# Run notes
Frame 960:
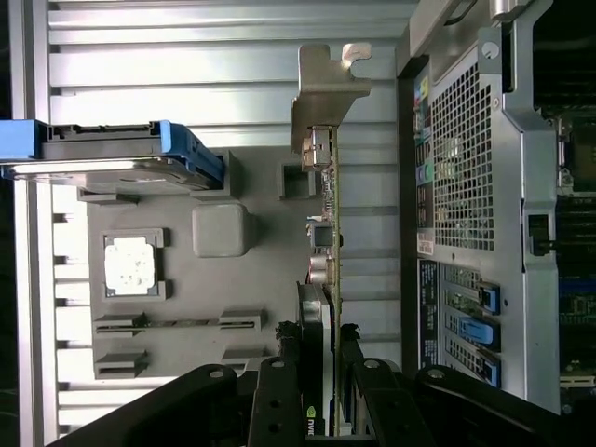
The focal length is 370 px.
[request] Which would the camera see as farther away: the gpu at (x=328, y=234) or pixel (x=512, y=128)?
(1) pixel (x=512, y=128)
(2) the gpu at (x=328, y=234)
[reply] 1
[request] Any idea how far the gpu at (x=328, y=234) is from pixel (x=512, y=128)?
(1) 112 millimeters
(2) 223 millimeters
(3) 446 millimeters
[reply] 1
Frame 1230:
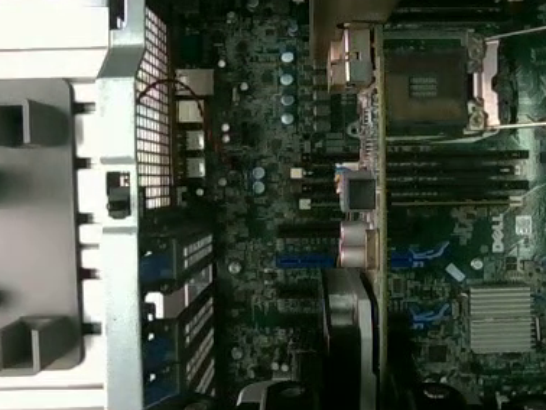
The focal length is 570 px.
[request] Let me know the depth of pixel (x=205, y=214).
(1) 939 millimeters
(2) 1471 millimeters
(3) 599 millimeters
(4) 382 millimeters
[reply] 4
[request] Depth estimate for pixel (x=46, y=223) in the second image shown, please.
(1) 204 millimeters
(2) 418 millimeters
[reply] 2
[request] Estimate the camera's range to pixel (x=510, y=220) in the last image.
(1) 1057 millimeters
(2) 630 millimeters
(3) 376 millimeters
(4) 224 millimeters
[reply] 3
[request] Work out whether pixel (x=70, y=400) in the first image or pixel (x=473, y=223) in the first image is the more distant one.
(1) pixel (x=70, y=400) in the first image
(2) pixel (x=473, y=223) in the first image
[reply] 1
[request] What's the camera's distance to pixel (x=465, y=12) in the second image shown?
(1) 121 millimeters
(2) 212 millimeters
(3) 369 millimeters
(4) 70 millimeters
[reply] 3
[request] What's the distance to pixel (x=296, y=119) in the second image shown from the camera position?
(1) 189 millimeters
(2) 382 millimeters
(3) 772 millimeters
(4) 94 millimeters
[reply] 2
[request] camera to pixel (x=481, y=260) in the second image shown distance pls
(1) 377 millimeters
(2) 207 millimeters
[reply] 1
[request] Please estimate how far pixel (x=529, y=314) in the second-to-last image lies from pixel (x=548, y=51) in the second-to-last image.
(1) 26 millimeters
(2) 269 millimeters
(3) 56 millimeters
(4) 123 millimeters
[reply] 2
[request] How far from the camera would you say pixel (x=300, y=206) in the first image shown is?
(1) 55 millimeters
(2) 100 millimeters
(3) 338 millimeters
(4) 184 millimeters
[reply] 3
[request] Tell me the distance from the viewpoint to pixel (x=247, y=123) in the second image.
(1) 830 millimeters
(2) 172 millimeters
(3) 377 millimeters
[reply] 3
